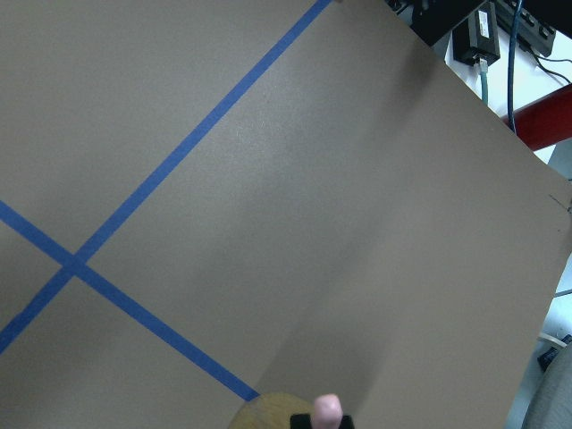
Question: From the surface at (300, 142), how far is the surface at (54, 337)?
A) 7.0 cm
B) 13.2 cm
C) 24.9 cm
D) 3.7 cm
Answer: C

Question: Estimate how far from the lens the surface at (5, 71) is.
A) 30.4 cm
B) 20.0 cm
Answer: A

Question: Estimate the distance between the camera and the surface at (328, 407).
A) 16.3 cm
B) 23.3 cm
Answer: A

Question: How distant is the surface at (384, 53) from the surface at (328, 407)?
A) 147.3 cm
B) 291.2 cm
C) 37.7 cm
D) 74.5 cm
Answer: C

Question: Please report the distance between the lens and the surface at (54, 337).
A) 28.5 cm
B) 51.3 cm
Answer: A

